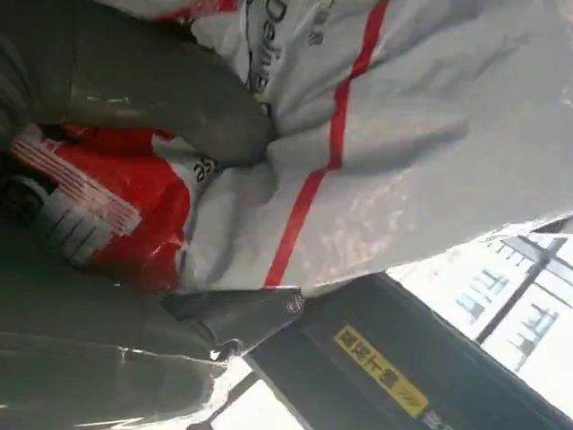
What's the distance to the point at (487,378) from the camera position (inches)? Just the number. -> 13.3
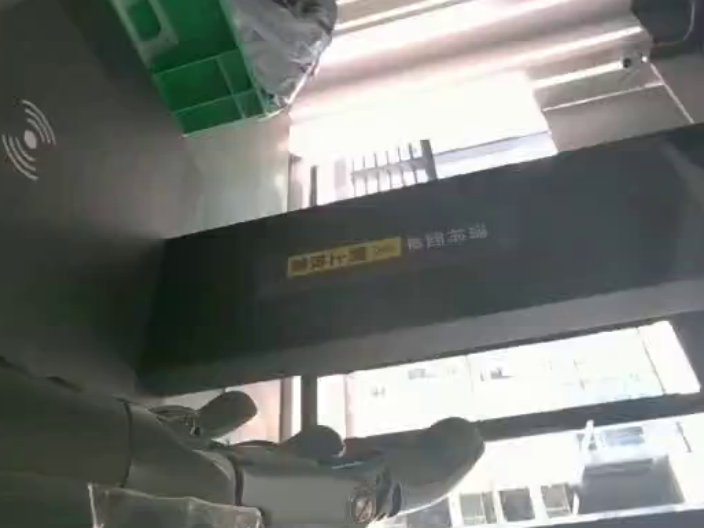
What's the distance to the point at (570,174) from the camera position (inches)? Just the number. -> 18.2
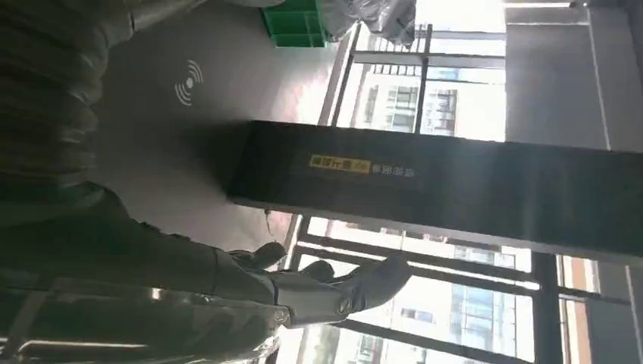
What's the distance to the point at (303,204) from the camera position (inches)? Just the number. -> 18.8
